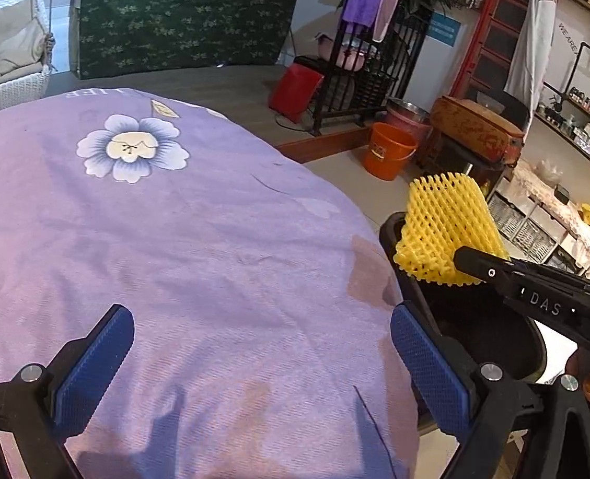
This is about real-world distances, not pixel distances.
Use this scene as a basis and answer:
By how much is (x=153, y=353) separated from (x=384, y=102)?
230.3 centimetres

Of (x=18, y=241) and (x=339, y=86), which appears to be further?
(x=339, y=86)

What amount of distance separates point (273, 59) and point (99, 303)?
119.88 inches

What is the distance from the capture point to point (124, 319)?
98 millimetres

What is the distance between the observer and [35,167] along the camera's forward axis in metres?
0.265

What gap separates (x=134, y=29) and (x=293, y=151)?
1.452m

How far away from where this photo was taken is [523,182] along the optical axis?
156.0cm

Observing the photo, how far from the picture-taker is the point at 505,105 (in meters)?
1.541

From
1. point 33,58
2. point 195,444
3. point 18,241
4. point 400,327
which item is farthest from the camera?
point 33,58

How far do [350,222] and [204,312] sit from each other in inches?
7.11

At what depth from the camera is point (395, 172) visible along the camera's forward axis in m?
1.807

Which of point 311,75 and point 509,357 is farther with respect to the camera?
point 311,75

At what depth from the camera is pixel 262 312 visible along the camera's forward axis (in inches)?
8.86

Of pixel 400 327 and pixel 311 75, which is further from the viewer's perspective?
pixel 311 75

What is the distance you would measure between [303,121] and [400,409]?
1.775 metres

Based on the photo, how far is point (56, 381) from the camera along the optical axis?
5.9 centimetres

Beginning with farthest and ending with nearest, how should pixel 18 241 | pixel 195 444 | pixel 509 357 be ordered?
pixel 509 357
pixel 18 241
pixel 195 444

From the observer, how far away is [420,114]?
192.2 cm

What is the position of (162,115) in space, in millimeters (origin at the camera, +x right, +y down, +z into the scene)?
(-186, -175, 403)

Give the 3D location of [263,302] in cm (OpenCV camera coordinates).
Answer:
(-2.3, 4.6, 23.2)

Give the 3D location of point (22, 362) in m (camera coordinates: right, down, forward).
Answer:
(-0.169, 0.084, 0.138)

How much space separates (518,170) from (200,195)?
78.22 inches

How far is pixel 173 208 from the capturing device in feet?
0.948
